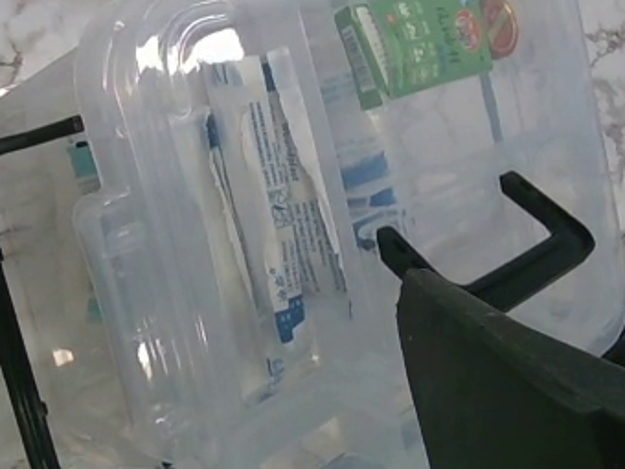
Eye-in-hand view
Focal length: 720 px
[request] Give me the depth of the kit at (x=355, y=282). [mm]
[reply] 215
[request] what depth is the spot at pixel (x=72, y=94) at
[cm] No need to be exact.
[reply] 18
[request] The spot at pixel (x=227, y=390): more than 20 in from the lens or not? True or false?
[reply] False
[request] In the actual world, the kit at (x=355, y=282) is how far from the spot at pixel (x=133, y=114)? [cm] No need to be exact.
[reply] 8
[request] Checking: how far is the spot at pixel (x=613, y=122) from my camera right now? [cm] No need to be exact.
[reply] 60
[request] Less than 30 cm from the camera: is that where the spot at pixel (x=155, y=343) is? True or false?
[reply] True
